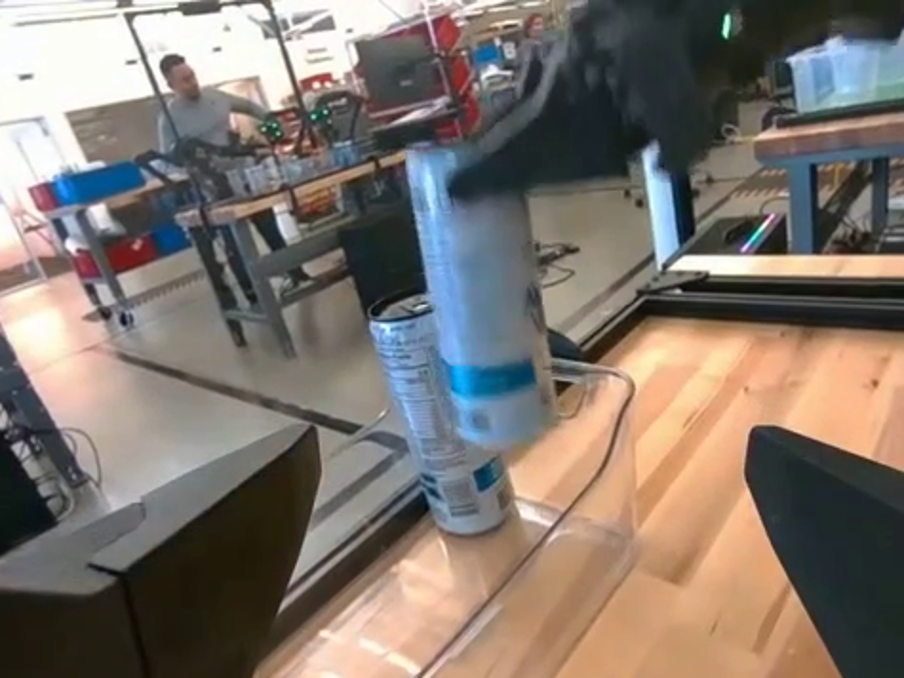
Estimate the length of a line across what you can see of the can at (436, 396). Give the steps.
Real span ~ 16.2 cm
Edges: (401, 293), (482, 531)
Apparent span = sqrt((482 - 401)**2 + (531 - 293)**2) = 251 px
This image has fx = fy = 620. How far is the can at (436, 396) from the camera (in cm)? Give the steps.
Distance from the camera = focal length * real span / apparent span = 620 * 16.2 / 251 = 40.0 cm
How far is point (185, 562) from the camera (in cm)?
6.7
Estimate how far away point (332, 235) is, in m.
3.563
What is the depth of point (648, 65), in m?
0.202
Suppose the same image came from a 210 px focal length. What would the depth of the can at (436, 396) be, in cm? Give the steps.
Distance from the camera = focal length * real span / apparent span = 210 * 16.2 / 251 = 13.6 cm
